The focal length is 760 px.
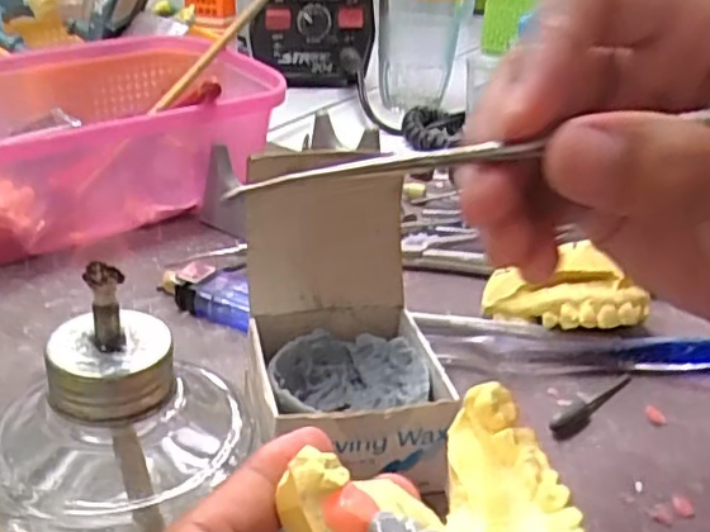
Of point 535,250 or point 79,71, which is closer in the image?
point 535,250

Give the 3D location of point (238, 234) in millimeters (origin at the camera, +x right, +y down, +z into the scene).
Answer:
(-59, -16, 383)

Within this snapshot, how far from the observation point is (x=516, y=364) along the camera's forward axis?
0.960 ft

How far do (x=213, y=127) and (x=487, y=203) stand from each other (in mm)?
235

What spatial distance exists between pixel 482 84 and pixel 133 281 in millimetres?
288

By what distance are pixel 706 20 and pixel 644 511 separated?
0.454ft

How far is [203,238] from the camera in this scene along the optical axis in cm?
37.9

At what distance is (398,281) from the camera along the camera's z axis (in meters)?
0.259

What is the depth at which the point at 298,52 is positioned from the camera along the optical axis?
636 mm

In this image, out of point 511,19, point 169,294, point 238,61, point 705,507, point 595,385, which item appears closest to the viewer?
point 705,507

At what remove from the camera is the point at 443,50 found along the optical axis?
0.588m

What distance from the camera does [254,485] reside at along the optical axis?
158 mm

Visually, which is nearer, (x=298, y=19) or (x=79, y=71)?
(x=79, y=71)

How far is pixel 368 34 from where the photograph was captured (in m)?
0.616

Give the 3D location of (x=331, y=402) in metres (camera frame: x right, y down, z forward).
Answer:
(-0.008, 0.045, 0.250)

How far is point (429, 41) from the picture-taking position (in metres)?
0.591

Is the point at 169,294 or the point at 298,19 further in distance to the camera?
the point at 298,19

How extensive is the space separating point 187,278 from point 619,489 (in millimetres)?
182

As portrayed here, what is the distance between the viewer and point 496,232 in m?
0.179

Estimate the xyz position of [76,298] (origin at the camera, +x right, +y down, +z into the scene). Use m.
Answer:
(-0.119, 0.014, 0.317)

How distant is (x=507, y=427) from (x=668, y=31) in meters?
0.102

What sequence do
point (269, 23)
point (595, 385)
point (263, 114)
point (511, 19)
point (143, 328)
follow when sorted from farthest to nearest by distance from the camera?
1. point (511, 19)
2. point (269, 23)
3. point (263, 114)
4. point (595, 385)
5. point (143, 328)

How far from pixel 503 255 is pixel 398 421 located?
0.193ft
